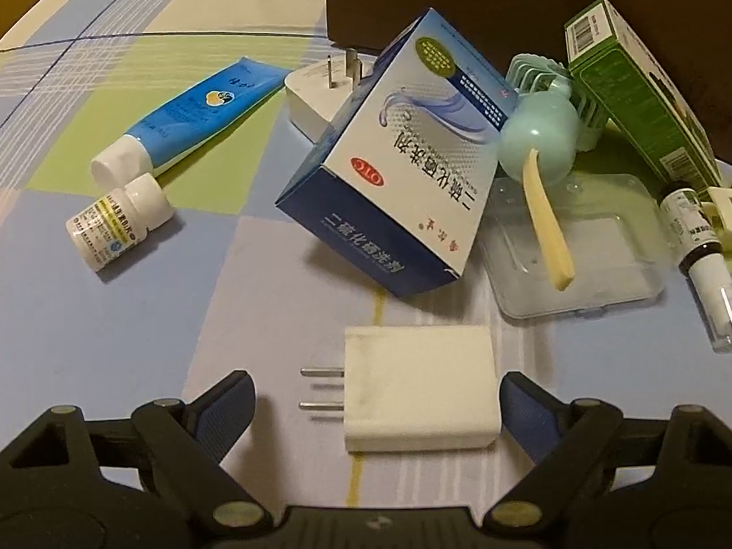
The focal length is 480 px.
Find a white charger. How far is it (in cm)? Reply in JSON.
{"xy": [419, 397], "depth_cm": 14.7}
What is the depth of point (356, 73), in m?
0.231
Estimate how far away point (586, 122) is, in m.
0.223
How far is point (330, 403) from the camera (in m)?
0.169
